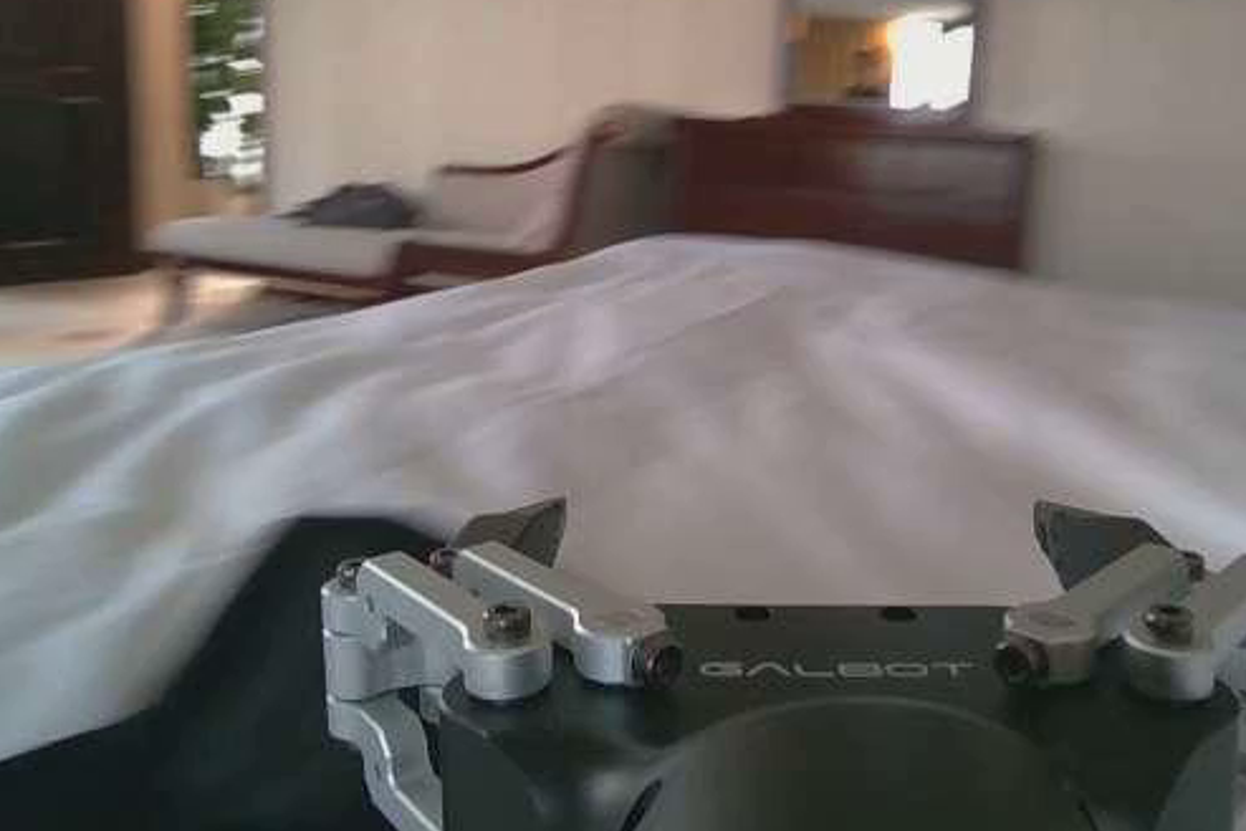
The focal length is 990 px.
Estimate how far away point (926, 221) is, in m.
3.035
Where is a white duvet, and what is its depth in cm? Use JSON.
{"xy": [769, 423], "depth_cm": 66.1}
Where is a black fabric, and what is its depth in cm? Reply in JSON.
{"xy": [375, 208], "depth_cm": 383.4}
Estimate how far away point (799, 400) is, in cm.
72.2
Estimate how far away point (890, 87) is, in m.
3.464
